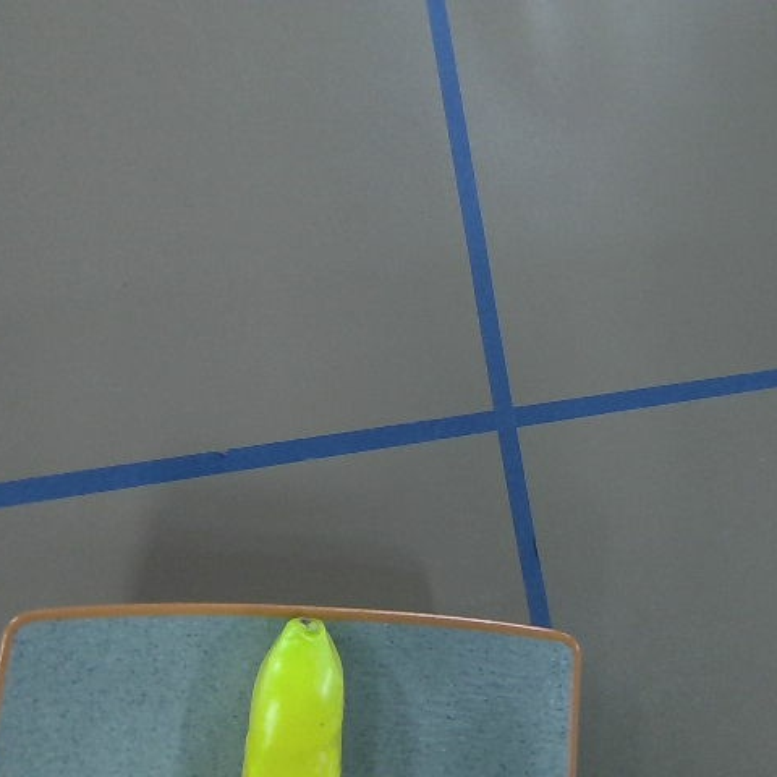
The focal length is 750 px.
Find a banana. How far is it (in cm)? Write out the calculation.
Position in the image: (300, 683)
Opposite edges: (253, 696), (344, 701)
Size in the image = sqrt((344 - 253)^2 + (701 - 696)^2) = 91 px
Actual size: about 3.1 cm
Depth = focal length * actual size / size in the image = 750 * 3.1 / 91 = 25.5 cm
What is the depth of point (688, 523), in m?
0.394
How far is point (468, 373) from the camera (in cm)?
37.0
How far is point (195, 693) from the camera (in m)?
0.276
